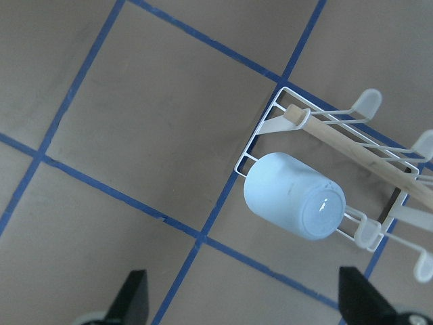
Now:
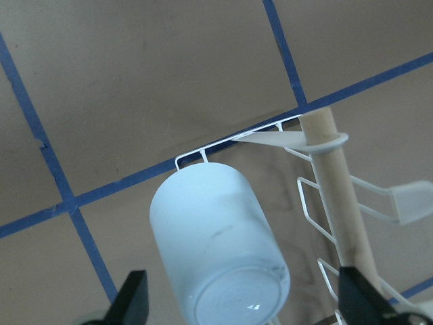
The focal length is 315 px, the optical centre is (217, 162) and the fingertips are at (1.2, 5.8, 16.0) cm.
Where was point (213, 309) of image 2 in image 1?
[313, 223]
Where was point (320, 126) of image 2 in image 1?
[294, 115]
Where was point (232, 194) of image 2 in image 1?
[282, 168]
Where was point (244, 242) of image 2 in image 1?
[304, 185]
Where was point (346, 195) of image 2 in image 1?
[329, 135]
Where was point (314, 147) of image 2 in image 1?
[300, 125]
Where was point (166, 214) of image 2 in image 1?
[259, 201]
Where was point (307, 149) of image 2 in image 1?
[298, 127]
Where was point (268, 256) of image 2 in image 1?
[319, 183]
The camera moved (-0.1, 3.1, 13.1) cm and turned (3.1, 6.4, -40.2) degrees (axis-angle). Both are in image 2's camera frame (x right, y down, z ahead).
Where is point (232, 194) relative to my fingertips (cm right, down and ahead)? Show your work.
Match in image 1: (282, 168)
Lens distortion: small
Corrected for the turn = (282, 168) rotated by (-3.1, -6.4, 40.2) degrees = (224, 212)
Parallax in y = 212 − 194 = 18 px
Pixels from centre = 212 − 162 = 50 px
Depth = (focal length × move down − pixels from centre × move ahead) ÷ parallax = (315 × 3.1 − 50 × 13.1) ÷ 18 = (976.5 − 655) ÷ 18 = 321.5 ÷ 18 = 17.9 cm
Right of the camera = (x − centre x) × depth ÷ focal length = (232 − 217) × 17.9 ÷ 315 = 0.9 cm
Down from the camera = (y − centre y) × depth ÷ focal length = (194 − 162) × 17.9 ÷ 315 = 1.8 cm
From the fingertips = (right, down, depth) − fingertips = (0.9, 1.8, 17.9) − (1.2, 5.8, 16.0) = (-0.3, -4.0, 1.9) cm
Between the fingers? no
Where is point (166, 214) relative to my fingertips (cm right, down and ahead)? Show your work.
Match in image 1: (259, 201)
Lens distortion: small
Corrected for the turn = (259, 201) rotated by (-3.1, -6.4, 40.2) degrees = (186, 223)
Parallax in x = 186 − 166 = 20 px
Pixels from centre = 186 − 217 = -31 px
Depth = (focal length × move right − pixels from centre × move ahead) ÷ parallax = (315 × (-0.1) − (-31) × 13.1) ÷ 20 = (-31.5 − (-406.1)) ÷ 20 = 374.6 ÷ 20 = 18.7 cm
Right of the camera = (x − centre x) × depth ÷ focal length = (166 − 217) × 18.7 ÷ 315 = -3.0 cm
Down from the camera = (y − centre y) × depth ÷ focal length = (214 − 162) × 18.7 ÷ 315 = 3.1 cm
From the fingertips = (right, down, depth) − fingertips = (-3.0, 3.1, 18.7) − (1.2, 5.8, 16.0) = (-4.2, -2.7, 2.7) cm
Between the fingers? no
